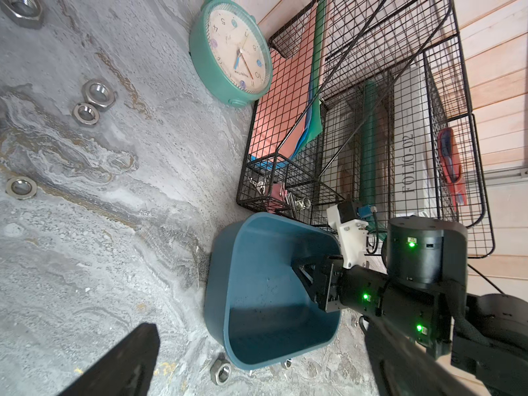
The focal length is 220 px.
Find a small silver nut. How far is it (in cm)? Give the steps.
Position in the image: (97, 92)
Endpoints: (92, 104), (106, 82)
Apparent span = √((106 − 92)² + (104 − 82)²) = 26 px
Physical span ≈ 2.5 cm
Distance = focal length × physical span / apparent span = 220 × 2.5 / 26 = 21.2 cm
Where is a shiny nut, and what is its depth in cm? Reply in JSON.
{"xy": [84, 112], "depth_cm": 20.6}
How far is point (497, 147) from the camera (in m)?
0.568
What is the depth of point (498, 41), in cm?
37.3
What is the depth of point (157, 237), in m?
0.245
